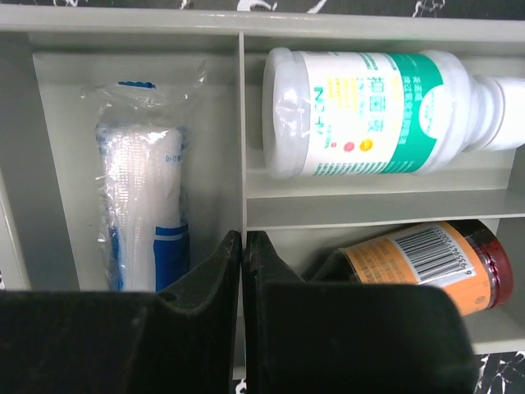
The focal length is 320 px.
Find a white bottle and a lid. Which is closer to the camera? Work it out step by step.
White bottle: pixel (353, 112), depth ≈ 10.5 cm
Lid: pixel (509, 137), depth ≈ 12.8 cm
Compare the depths: 10.5 < 12.8
Closer: white bottle
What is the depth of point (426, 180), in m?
0.16
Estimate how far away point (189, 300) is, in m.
0.07
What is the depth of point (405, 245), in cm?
14.5
